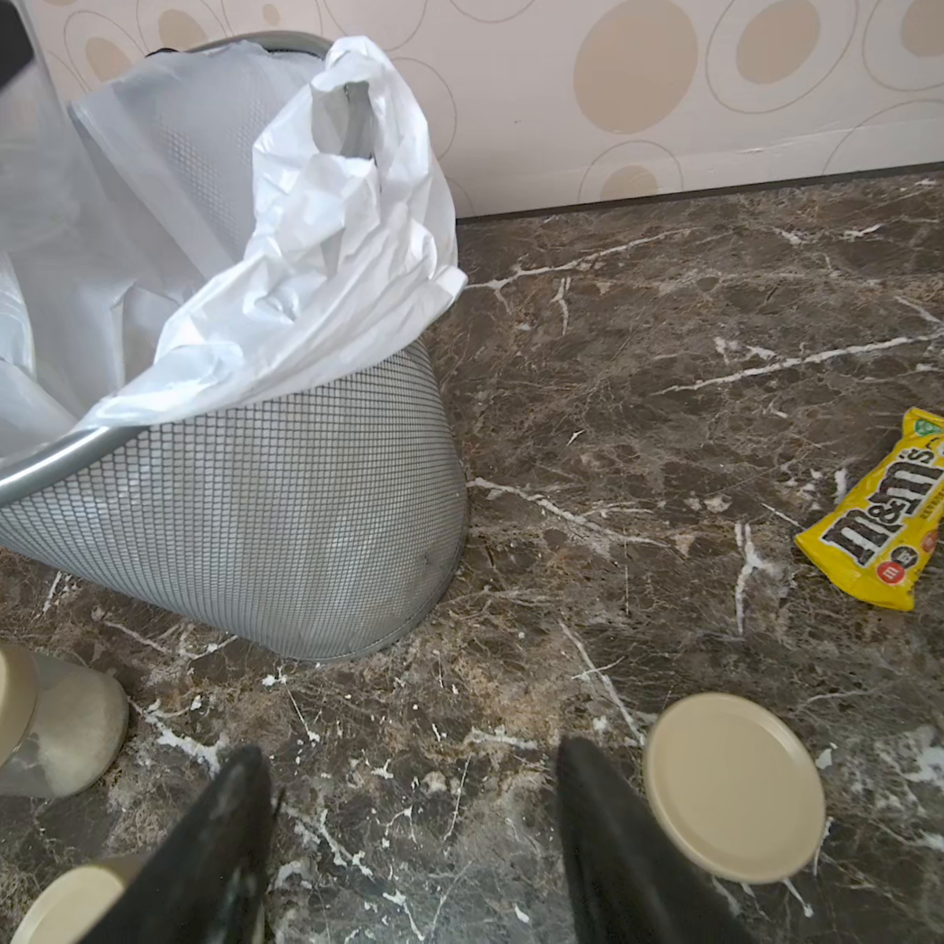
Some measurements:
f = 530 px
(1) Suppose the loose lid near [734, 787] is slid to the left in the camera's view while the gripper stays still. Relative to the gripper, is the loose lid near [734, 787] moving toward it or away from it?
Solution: toward it
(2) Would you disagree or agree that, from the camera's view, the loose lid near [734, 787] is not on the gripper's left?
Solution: agree
